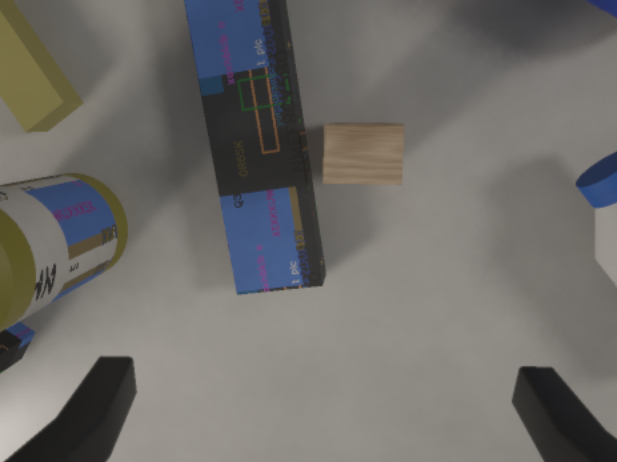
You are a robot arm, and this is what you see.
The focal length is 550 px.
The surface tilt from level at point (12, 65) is 0 degrees.
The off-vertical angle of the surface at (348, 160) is 90 degrees.
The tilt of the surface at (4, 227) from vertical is 0 degrees.
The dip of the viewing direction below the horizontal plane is 77 degrees.
